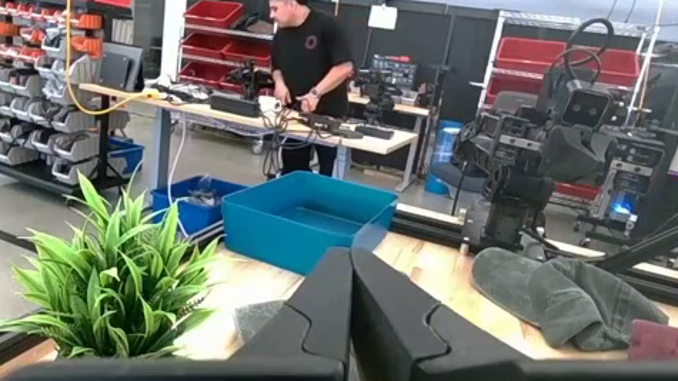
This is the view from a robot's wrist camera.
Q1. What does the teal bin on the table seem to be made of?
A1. It seems to be made of plastic.

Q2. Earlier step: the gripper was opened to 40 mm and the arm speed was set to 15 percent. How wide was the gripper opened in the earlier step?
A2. 40 mm

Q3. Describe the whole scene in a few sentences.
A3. A dark gripper reaches over a light wooden table holding a teal bin, a leafy green plant and some crumpled cloth. Behind it, a person in a black T-shirt stands at a workbench covered with cables and equipment. Shelves with red and grey bins and other robotic equipment fill the background.

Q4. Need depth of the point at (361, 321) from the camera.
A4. The distance between the lens and the point at (361, 321) is 9cm.

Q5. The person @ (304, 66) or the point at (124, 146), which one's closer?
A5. Comparing how far the point at (124, 146) and the person @ (304, 66) are from the camera, the nearer is the person @ (304, 66).

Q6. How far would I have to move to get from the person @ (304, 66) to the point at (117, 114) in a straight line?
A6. Measured point to point, the person @ (304, 66) and the point at (117, 114) are 141cm apart.

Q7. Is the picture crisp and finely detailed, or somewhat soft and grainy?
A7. Somewhat soft and grainy

